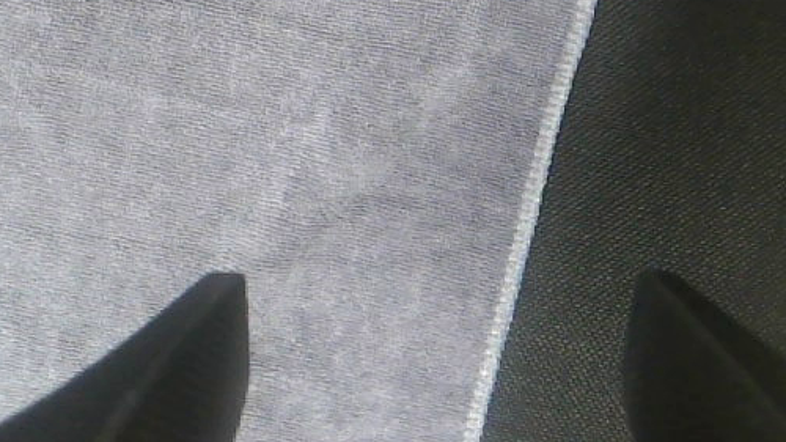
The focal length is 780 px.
The lateral correction needed for the towel @ <250, 88> is to the left.
